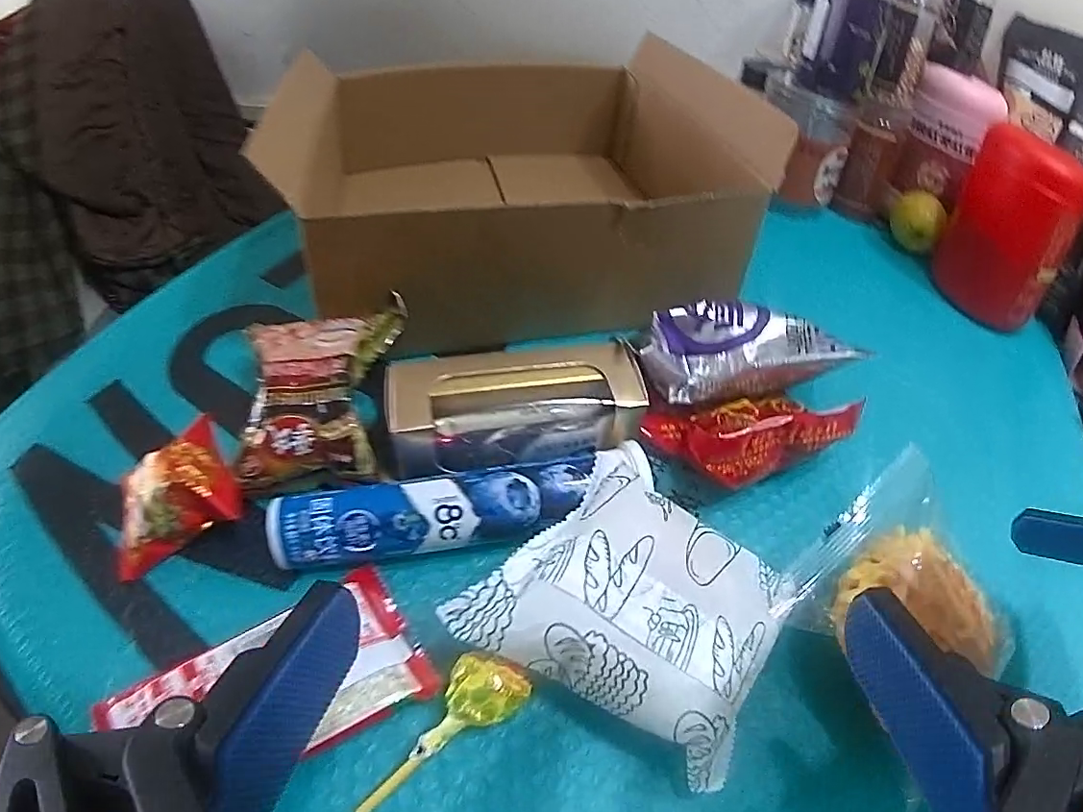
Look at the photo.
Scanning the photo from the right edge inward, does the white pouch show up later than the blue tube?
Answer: no
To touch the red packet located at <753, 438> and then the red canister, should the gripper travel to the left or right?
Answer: right
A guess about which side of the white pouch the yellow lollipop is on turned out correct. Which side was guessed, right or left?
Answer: left
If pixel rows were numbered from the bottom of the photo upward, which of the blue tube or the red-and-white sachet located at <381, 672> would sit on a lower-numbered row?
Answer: the red-and-white sachet
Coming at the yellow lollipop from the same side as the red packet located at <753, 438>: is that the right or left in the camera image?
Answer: right
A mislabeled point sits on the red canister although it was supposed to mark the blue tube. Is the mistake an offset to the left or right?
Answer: right
